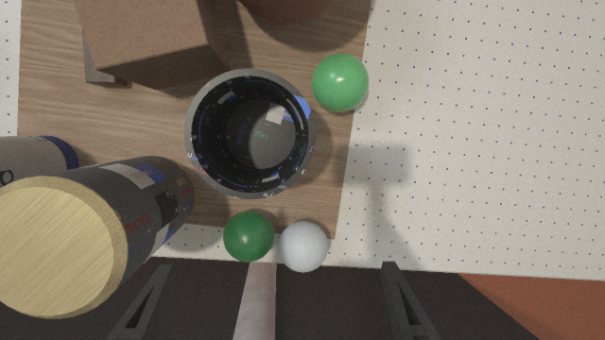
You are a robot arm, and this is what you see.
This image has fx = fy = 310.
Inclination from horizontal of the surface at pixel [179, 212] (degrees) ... 90 degrees
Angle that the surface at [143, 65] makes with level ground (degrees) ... 90 degrees
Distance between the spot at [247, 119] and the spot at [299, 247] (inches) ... 4 inches
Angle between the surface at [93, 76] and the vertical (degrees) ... 88 degrees
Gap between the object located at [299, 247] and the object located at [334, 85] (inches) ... 4 inches
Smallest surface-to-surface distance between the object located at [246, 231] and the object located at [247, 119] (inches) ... 1 inch
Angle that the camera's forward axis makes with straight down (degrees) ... 8 degrees
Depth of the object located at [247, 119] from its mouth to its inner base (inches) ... 4 inches
